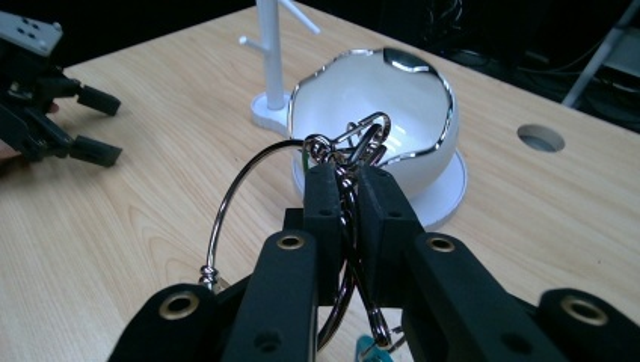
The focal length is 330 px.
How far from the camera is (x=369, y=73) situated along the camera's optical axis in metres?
0.29

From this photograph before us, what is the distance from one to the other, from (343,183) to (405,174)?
0.12 m

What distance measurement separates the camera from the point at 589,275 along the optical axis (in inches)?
10.09

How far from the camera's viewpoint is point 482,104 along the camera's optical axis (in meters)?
0.41

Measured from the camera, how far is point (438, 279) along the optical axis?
6.2cm

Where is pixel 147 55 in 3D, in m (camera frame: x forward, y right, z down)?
(0.501, -0.264, -0.196)

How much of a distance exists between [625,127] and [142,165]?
188.6 centimetres

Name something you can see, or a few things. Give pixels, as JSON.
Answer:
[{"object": "wire ring", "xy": [227, 204]}, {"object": "white bowl", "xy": [393, 113]}]

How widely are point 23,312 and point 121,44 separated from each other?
2.696 ft

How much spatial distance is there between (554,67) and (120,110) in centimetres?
203.3

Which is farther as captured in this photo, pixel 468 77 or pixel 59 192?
pixel 468 77

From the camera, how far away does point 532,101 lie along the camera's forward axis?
41.8 cm

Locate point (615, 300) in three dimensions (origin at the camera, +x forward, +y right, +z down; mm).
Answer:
(242, 221, 89)

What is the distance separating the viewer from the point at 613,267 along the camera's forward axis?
26.0 centimetres

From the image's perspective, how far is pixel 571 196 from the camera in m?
0.31

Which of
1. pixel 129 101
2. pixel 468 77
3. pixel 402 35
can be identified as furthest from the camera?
pixel 402 35

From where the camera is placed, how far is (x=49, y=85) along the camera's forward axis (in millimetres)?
313

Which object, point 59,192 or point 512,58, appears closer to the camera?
point 59,192
